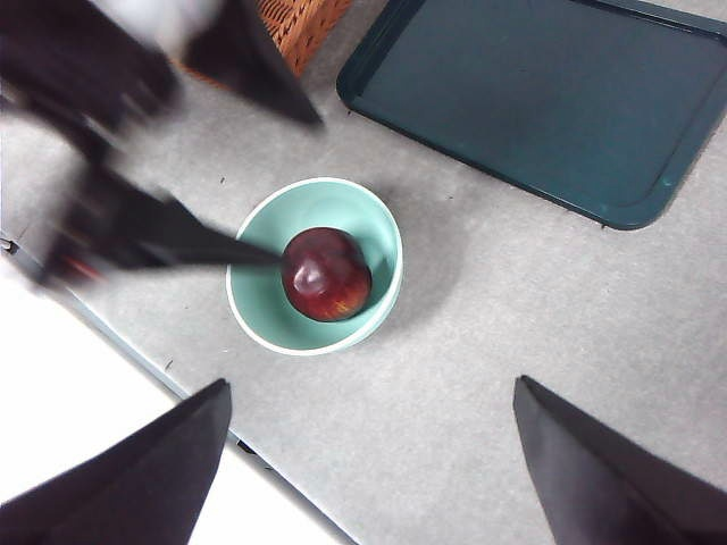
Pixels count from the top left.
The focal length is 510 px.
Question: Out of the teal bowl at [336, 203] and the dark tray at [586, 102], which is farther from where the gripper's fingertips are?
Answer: the dark tray

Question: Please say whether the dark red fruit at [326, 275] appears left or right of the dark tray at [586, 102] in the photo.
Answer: left

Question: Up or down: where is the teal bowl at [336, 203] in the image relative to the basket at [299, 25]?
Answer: down

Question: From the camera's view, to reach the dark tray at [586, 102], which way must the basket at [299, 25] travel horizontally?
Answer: right

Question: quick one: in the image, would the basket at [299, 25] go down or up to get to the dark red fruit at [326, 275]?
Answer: down

